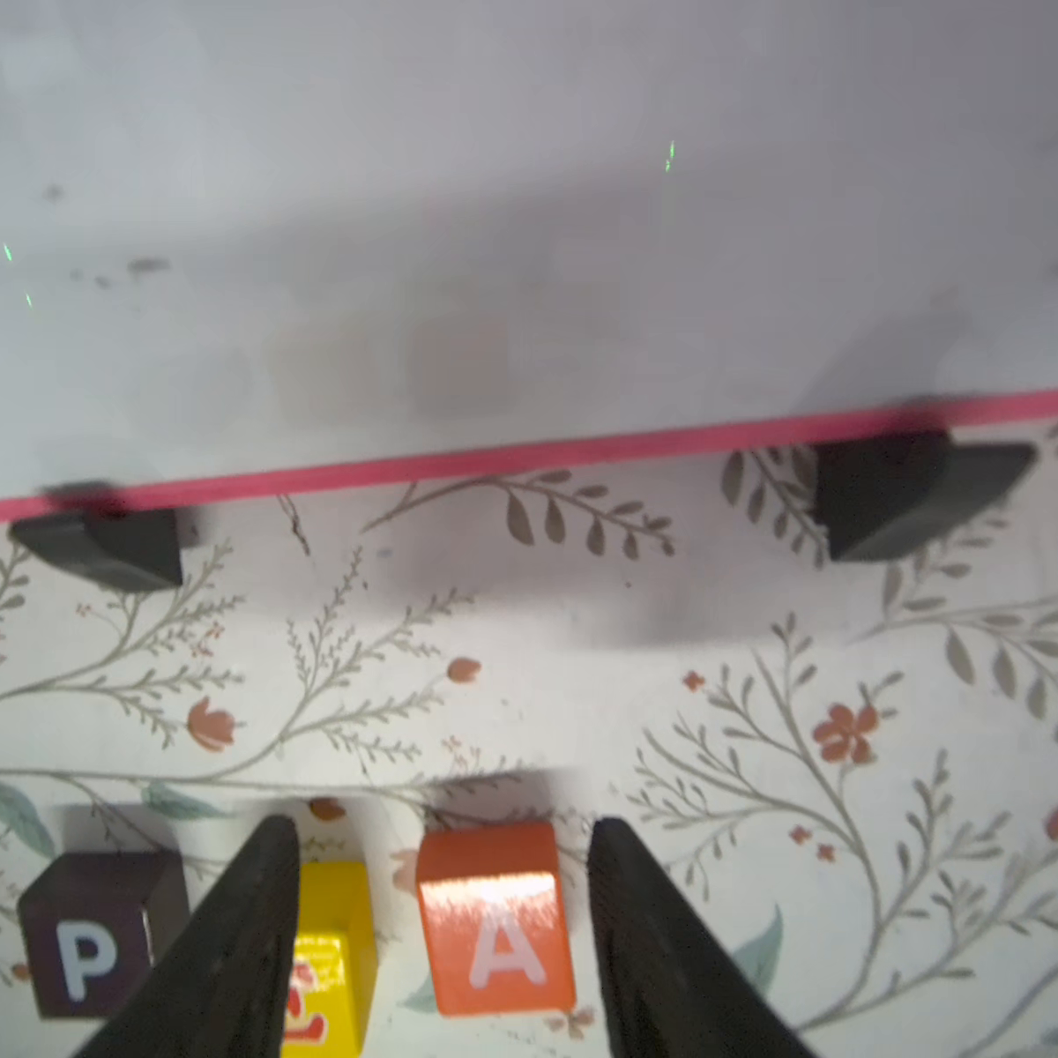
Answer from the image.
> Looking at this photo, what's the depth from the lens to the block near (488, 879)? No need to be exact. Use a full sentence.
In this image, the depth of the block near (488, 879) is roughly 0.12 m.
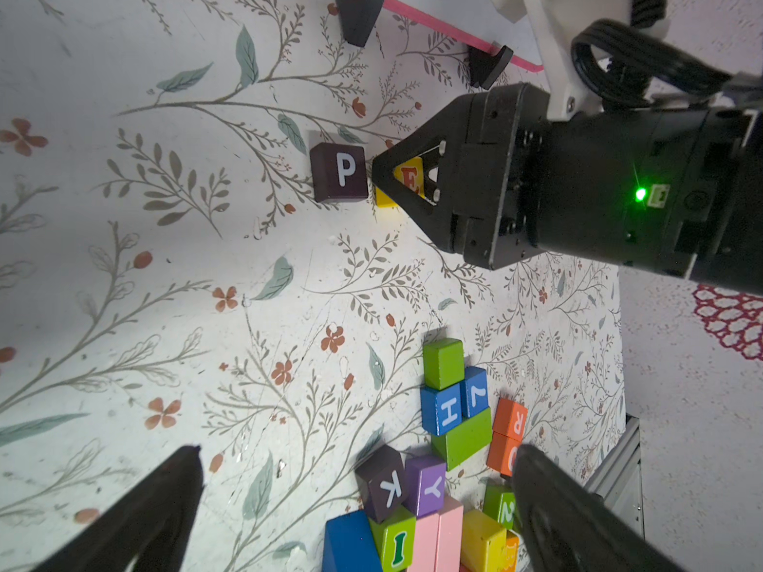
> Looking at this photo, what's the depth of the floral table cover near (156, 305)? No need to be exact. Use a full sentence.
In this image, the depth of the floral table cover near (156, 305) is roughly 0.15 m.
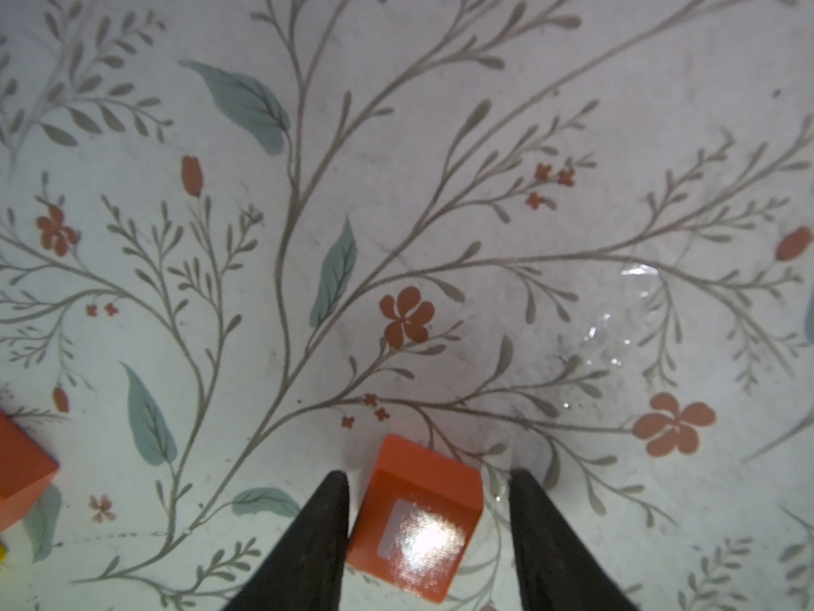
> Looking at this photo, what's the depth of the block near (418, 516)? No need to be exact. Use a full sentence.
In this image, the depth of the block near (418, 516) is roughly 0.09 m.
